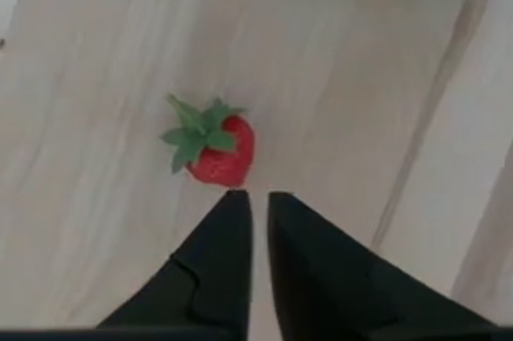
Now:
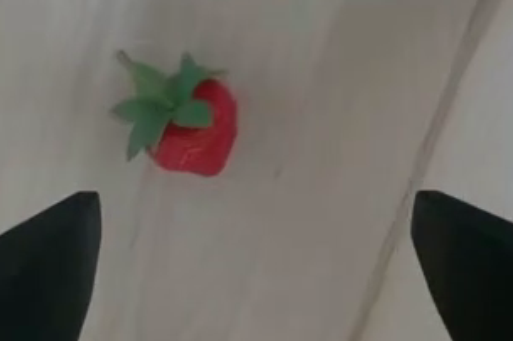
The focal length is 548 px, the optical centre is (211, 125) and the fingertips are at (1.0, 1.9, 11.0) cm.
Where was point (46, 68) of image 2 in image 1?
[114, 105]
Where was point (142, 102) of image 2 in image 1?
[184, 131]
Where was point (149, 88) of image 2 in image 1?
[189, 121]
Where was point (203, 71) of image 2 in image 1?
[229, 109]
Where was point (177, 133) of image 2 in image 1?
[210, 155]
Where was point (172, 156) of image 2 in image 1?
[206, 171]
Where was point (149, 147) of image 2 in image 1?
[189, 164]
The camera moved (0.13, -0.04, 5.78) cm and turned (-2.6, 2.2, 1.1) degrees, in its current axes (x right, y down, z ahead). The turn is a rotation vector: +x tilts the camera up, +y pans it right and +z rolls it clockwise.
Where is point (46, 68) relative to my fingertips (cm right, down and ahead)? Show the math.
In image 1: (114, 105)
Lens distortion: small
Without the rotation = (114, 105) rotated by (2.6, -2.2, -1.1) degrees = (91, 82)
Shift in x = 91 - 46 = 45 px
Pixels from centre = 91 - 211 = -120 px
Depth = (focal length * move right - pixels from centre * move ahead) / shift = (548 * 0.13 - (-120) * 5.78) / 45 = (71.24 - (-693.6)) / 45 = 764.84 / 45 = 17.0 cm
Right of the camera = (x - centre x) * depth / focal length = (46 - 211) * 17.0 / 548 = -5.1 cm
Down from the camera = (y - centre y) * depth / focal length = (68 - 125) * 17.0 / 548 = -1.8 cm
From the fingertips = (right, down, depth) - fingertips = (-5.1, -1.8, 17.0) - (1.0, 1.9, 11.0) = (-6.1, -3.7, 6.0) cm
Between the fingers? no
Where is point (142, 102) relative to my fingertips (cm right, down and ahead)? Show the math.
In image 1: (184, 131)
Lens distortion: small
Without the rotation = (184, 131) rotated by (2.6, -2.2, -1.1) degrees = (163, 107)
Shift in x = 163 - 142 = 21 px
Pixels from centre = 163 - 211 = -48 px
Depth = (focal length * move right - pixels from centre * move ahead) / shift = (548 * 0.13 - (-48) * 5.78) / 21 = (71.24 - (-277.44)) / 21 = 348.68 / 21 = 16.6 cm
Right of the camera = (x - centre x) * depth / focal length = (142 - 211) * 16.6 / 548 = -2.1 cm
Down from the camera = (y - centre y) * depth / focal length = (102 - 125) * 16.6 / 548 = -0.7 cm
From the fingertips = (right, down, depth) - fingertips = (-2.1, -0.7, 16.6) - (1.0, 1.9, 11.0) = (-3.1, -2.6, 5.6) cm
Between the fingers? no
